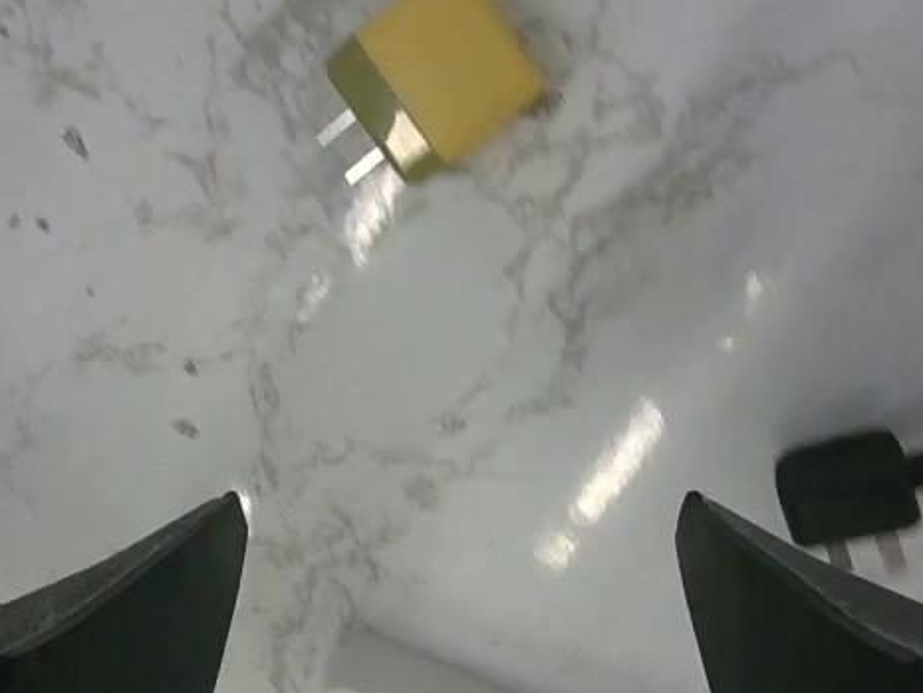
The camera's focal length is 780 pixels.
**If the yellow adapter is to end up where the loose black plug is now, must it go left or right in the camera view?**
Right.

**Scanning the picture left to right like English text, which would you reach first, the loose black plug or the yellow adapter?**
The yellow adapter.

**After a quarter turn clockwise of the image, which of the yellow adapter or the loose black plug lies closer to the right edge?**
The yellow adapter.

